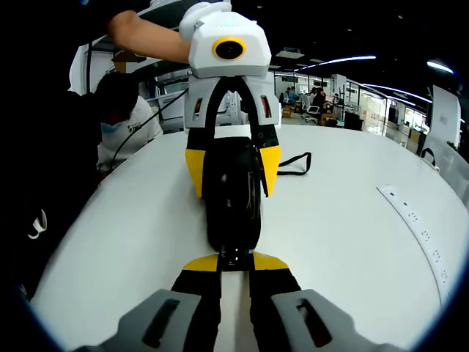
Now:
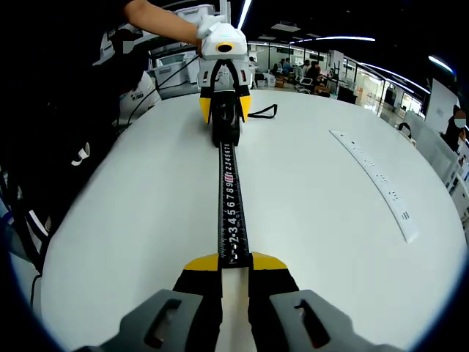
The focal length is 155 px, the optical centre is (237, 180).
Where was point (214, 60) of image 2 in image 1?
[213, 78]
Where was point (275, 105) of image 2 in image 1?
[307, 155]
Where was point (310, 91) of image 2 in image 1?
[317, 119]
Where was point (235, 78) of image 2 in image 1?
[252, 112]
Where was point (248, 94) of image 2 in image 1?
[275, 142]
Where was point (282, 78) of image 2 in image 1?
[289, 107]
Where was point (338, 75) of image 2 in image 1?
[344, 100]
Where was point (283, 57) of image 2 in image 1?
[289, 86]
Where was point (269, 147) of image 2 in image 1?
[313, 249]
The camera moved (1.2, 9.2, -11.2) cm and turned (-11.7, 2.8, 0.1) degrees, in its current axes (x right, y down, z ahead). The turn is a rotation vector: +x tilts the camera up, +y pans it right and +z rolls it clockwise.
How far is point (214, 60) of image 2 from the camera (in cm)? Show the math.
Match in image 1: (213, 78)
Lens distortion: too large to triangulate
Estimated depth: about 22.1 cm
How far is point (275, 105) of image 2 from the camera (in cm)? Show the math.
Match in image 1: (307, 155)
Lens distortion: too large to triangulate
Estimated depth: about 33.7 cm
